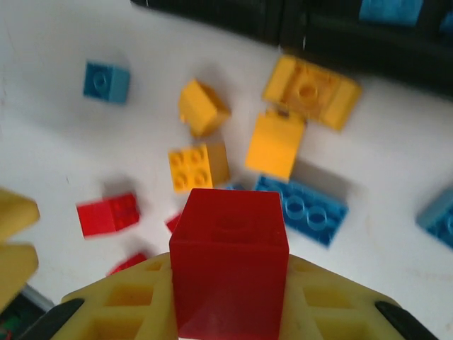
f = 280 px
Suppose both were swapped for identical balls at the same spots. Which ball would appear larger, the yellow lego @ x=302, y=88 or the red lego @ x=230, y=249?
the red lego
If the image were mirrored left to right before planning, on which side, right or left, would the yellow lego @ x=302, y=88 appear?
left
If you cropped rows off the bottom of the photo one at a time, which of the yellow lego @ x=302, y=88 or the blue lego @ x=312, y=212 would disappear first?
the blue lego
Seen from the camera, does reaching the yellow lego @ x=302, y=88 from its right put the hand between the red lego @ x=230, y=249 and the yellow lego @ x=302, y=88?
no
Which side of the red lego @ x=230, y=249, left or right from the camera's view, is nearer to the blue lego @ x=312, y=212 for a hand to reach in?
right
